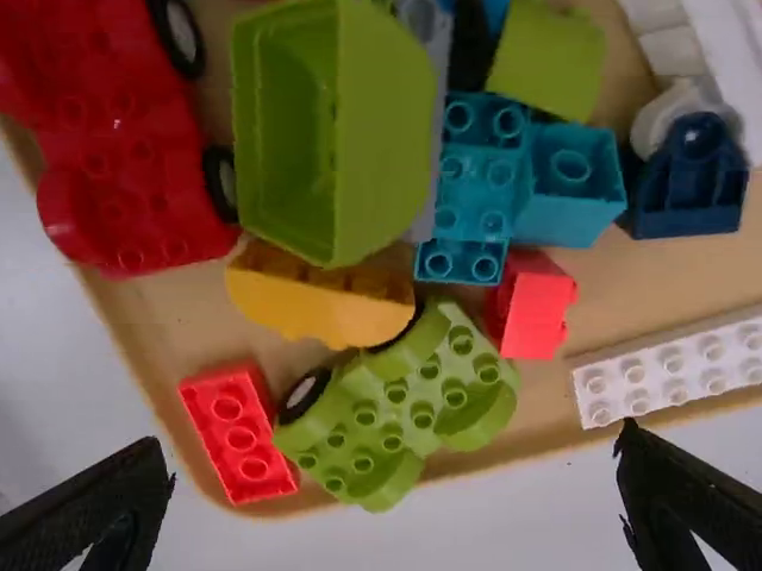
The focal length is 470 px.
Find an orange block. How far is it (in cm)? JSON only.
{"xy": [316, 305], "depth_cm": 15.9}
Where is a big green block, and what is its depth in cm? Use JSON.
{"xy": [381, 132], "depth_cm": 11.7}
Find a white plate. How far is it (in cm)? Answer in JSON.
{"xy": [672, 363], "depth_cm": 19.5}
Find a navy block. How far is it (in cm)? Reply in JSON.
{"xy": [691, 180], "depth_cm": 14.2}
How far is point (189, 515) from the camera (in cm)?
23.3
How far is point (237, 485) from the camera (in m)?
0.212
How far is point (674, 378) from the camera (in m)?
0.197
